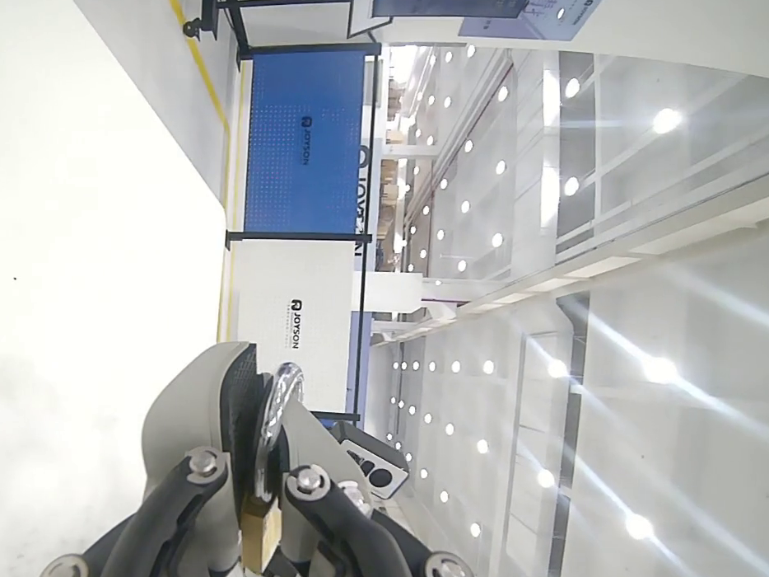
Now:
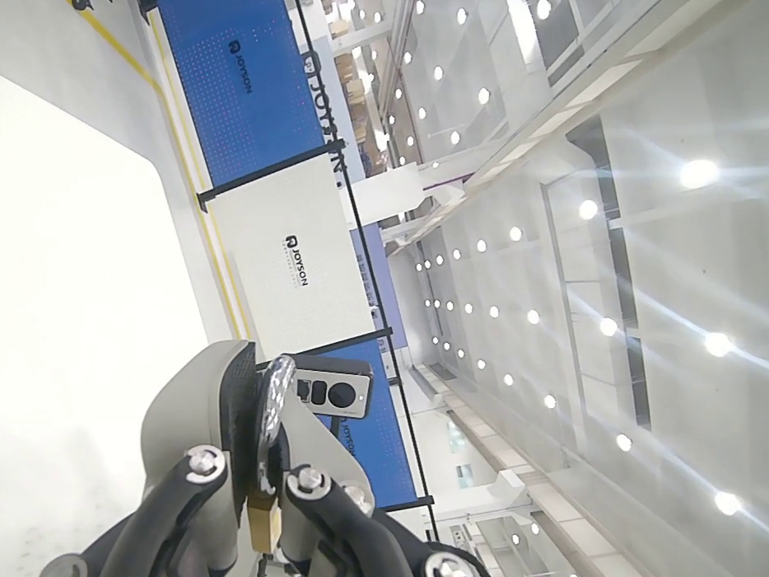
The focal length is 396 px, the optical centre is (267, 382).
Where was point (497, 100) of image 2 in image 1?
[507, 248]
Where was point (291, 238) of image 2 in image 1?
[296, 302]
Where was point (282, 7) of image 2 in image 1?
[359, 101]
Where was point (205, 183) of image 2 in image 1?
[237, 224]
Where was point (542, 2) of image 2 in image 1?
[572, 181]
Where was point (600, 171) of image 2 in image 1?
[576, 339]
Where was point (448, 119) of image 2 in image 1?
[461, 248]
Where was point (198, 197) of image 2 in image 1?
[227, 234]
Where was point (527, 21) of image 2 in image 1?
[554, 191]
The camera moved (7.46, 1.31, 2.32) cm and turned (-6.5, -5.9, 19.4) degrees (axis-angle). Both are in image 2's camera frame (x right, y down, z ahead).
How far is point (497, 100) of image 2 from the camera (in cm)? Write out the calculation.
Same point in image 1: (507, 248)
Lens distortion: too large to triangulate
Estimated depth ~ 469.2 cm
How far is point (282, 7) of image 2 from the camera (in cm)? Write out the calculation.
Same point in image 1: (359, 101)
Lens distortion: too large to triangulate
Estimated depth ~ 262.6 cm
